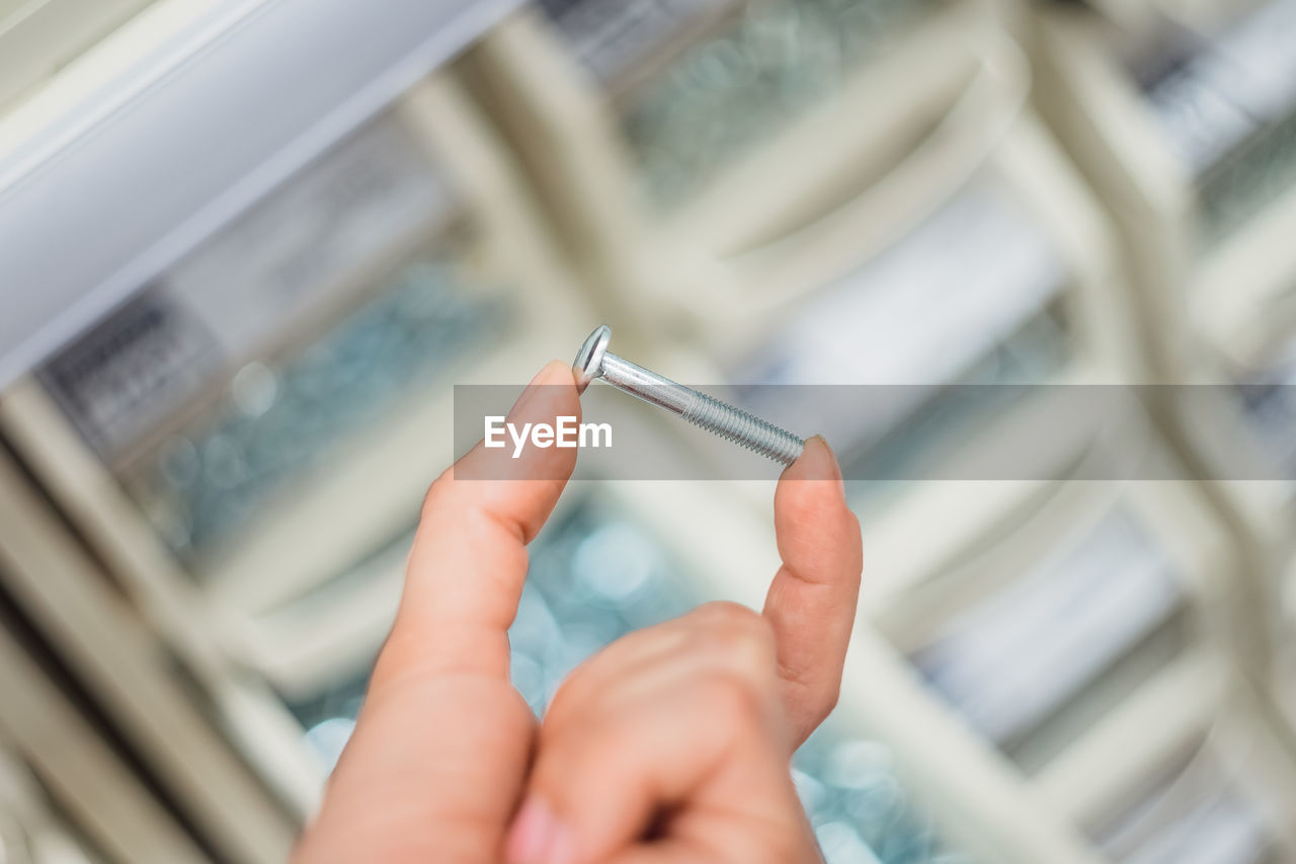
What is the maximum extent of the metal bolt at <683, 400>? Use inches. Answer in JSON.
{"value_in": 1.9}
The metal bolt at <683, 400> — depth? Use inches. Answer in JSON.
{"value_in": 8.4}
